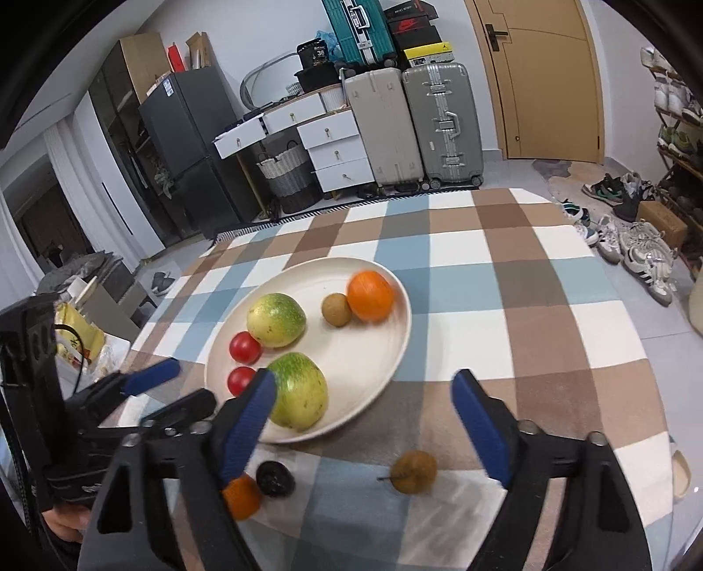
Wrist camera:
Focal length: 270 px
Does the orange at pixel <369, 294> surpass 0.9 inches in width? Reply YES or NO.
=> YES
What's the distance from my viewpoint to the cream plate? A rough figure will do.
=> 8 inches.
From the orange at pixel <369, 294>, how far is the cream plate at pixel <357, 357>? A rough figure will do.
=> Roughly 2 inches.
